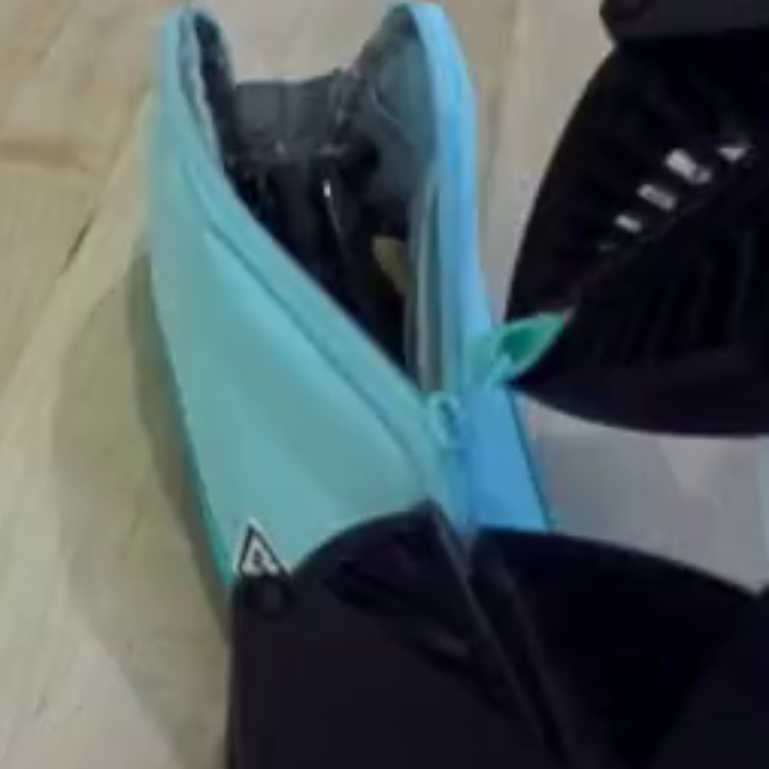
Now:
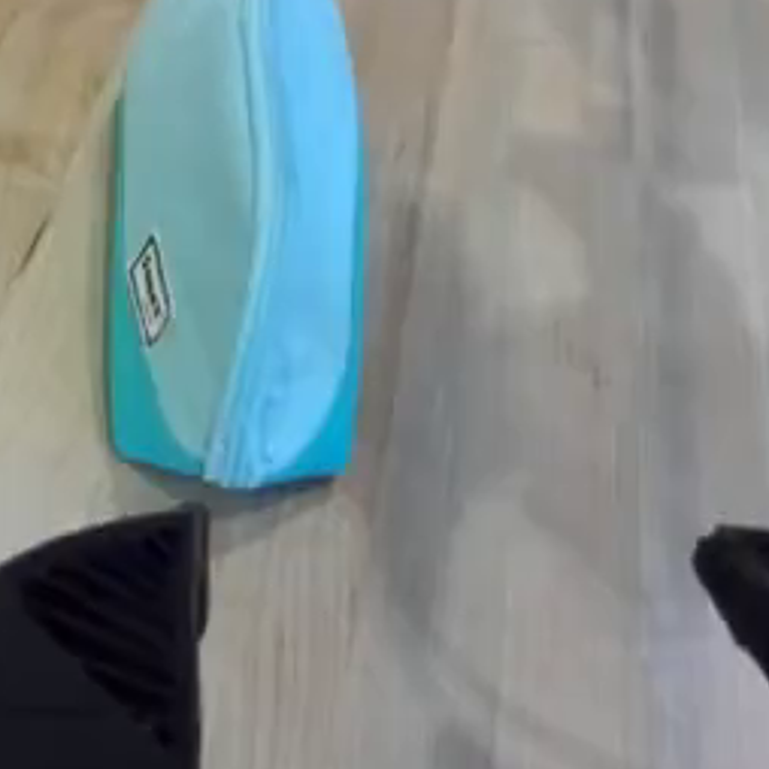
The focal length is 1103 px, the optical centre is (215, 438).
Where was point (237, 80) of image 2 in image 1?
moved
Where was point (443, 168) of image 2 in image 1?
[513, 146]
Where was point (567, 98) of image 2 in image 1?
hidden
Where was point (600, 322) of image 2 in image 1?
hidden
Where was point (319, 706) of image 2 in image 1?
hidden
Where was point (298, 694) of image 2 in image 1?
hidden
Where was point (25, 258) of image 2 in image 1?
[69, 254]
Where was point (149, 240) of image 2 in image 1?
moved
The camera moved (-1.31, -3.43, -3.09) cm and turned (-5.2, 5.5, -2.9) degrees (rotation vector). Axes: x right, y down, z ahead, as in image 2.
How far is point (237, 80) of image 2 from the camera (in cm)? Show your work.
In image 1: it moved, so can't triangulate
Estimated depth ≈ 30.7 cm
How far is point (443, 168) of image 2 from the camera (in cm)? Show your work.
In image 1: (513, 146)
Lens distortion: small
Corrected for the turn = (513, 146) rotated by (5.2, -5.5, 2.9) degrees = (425, 57)
Disparity in y = 57 - 168 = -111 px
Pixels from centre = 57 - 438 = -381 px
Depth = (focal length * move down - pixels from centre * move ahead) / disparity = (1103 * (-3.43) - (-381) * (-3.09)) / (-111) = (-3783.29 - 1177.29) / (-111) = -4960.58 / (-111) = 44.7 cm
